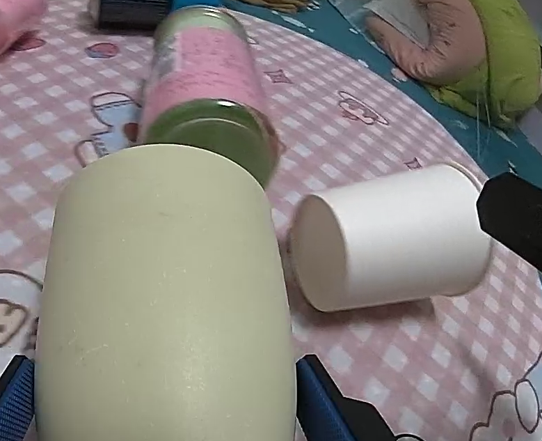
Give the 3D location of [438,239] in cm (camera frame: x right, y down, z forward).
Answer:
(7.8, 0.7, 18.6)

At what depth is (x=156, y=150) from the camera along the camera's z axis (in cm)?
12.0

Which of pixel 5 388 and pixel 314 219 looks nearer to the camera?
pixel 5 388

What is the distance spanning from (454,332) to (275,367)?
16.9 cm

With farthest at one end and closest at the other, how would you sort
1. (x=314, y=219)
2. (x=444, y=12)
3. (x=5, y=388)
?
(x=444, y=12), (x=314, y=219), (x=5, y=388)

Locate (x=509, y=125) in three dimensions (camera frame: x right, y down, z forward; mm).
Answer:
(965, -374, 1477)

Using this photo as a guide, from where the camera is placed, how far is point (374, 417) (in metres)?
0.088

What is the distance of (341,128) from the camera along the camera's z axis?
341mm

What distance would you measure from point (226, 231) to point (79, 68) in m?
0.242

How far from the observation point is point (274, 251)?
12.7 centimetres

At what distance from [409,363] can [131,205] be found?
0.162 m

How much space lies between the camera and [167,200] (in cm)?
11.0

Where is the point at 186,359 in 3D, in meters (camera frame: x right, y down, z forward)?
(-0.017, 0.030, 0.087)

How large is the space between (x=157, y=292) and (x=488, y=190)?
9.5cm

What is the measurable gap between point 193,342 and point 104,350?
20 mm

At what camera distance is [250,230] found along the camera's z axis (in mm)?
120

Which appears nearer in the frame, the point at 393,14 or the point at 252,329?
the point at 252,329

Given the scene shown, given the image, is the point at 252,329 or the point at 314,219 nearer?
the point at 252,329

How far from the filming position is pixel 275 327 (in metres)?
0.109

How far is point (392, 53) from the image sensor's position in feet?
4.851

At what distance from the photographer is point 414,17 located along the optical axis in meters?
1.443

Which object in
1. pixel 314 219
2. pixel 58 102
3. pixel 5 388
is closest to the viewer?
pixel 5 388

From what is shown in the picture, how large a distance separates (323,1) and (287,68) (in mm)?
1642
